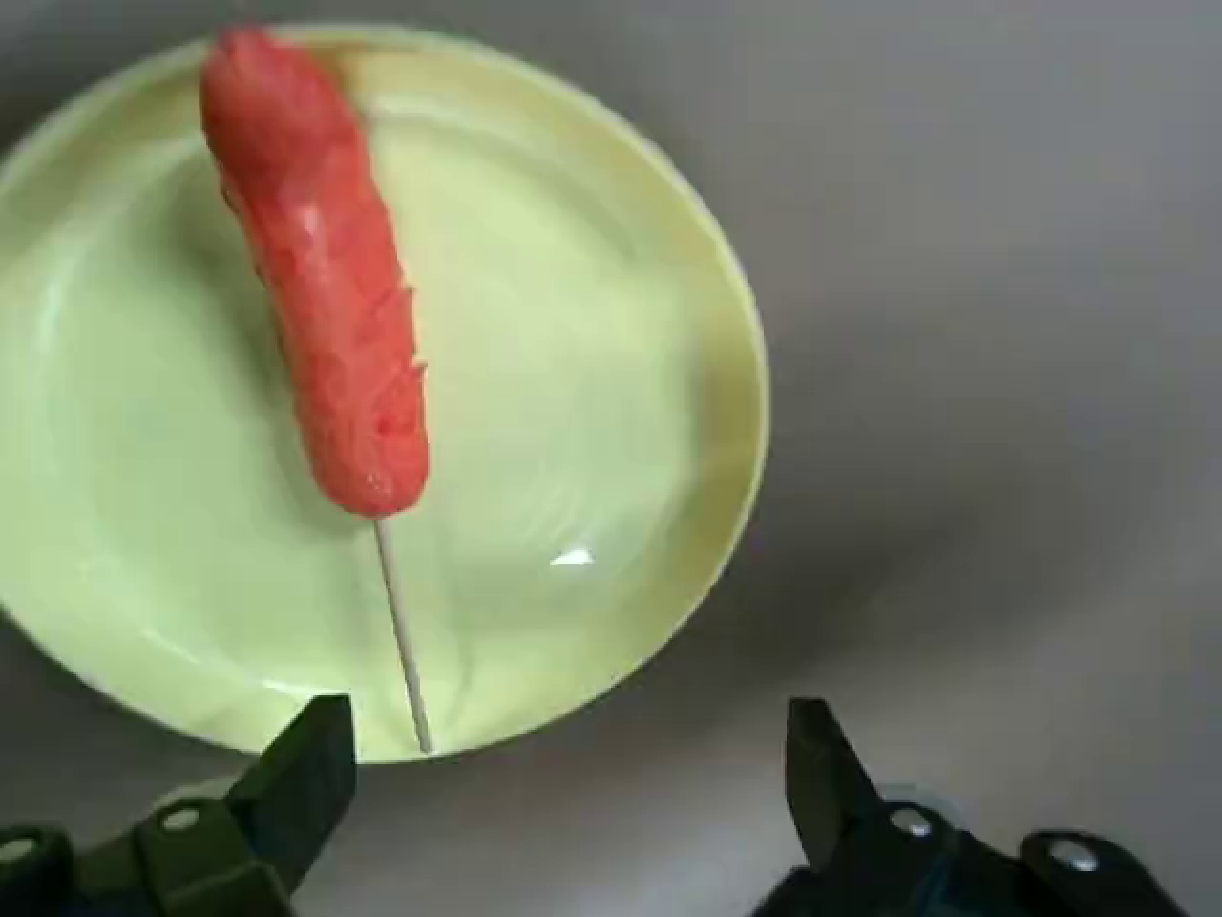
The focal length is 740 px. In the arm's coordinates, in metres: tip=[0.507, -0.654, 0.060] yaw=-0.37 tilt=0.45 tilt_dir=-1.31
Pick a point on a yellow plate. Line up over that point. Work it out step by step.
Yellow plate: pixel (573, 383)
Going straight down, the gripper lands at: (531, 564)
Error right in the image: about 0.014 m
Error up in the image: about 0.050 m
Image right, in the arm's axes = (cos(yaw), sin(yaw)) = (cos(-0.37), sin(-0.37)) = (0.932, -0.362)
Image up, in the arm's axes = (-sin(yaw), cos(yaw)) = (0.362, 0.932)
Move = error right * image right + error up * image up = 0.014 * (0.932, -0.362) + 0.050 * (0.362, 0.932) = (0.031, 0.042) m
Target = tip + move = (0.507, -0.654) + (0.031, 0.042) = (0.538, -0.612) m
Distance to move = sqrt(0.031^2 + 0.042^2) = 0.052 m
Lined up before moving (within 0.02 m)? 0.052 >= 0.02, so no
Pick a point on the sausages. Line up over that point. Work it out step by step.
Sausages: pixel (327, 289)
Going straight down, the gripper lands at: (531, 564)
Error right in the image: about -0.037 m
Error up in the image: about 0.082 m
Image right, in the arm's axes = (cos(yaw), sin(yaw)) = (cos(-0.37), sin(-0.37)) = (0.932, -0.362)
Image up, in the arm's axes = (-sin(yaw), cos(yaw)) = (0.362, 0.932)
Move = error right * image right + error up * image up = -0.037 * (0.932, -0.362) + 0.082 * (0.362, 0.932) = (-0.005, 0.090) m
Target = tip + move = (0.507, -0.654) + (-0.005, 0.090) = (0.502, -0.564) m
Distance to move = sqrt((-0.005)^2 + 0.090^2) = 0.090 m
Lined up before moving (within 0.02 m)? 0.090 >= 0.02, so no
